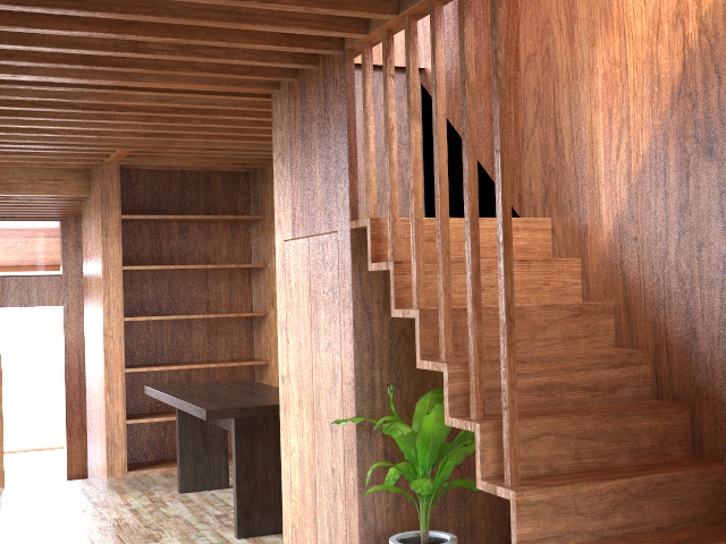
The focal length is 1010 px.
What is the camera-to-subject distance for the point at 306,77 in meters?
4.51

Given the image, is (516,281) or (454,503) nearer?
(516,281)

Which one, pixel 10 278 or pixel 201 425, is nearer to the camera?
pixel 201 425

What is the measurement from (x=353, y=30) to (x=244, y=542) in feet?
9.29

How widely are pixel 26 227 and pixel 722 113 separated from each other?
25.4 ft

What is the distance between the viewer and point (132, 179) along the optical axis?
7874 mm

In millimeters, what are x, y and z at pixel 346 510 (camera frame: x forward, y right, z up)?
(4169, -68, -990)

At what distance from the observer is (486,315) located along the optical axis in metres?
3.61

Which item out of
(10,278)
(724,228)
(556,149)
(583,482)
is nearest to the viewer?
(583,482)

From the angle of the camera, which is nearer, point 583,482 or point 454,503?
point 583,482

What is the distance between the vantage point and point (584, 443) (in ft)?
10.7

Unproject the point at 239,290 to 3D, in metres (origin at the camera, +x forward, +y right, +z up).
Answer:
(8.19, -1.00, -0.15)

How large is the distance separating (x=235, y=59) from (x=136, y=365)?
4.07 m

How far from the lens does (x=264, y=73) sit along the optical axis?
4585 millimetres

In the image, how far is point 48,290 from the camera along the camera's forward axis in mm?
9644

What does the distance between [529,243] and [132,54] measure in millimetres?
1797

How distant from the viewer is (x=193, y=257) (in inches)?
317

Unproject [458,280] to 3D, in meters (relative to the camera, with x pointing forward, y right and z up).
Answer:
(3.80, 0.36, -0.03)

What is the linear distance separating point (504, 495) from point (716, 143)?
136cm

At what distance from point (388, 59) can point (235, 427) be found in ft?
7.90

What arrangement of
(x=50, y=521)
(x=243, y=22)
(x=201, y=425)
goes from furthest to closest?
1. (x=201, y=425)
2. (x=50, y=521)
3. (x=243, y=22)

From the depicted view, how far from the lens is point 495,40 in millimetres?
3058

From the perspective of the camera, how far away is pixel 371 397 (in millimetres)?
4089
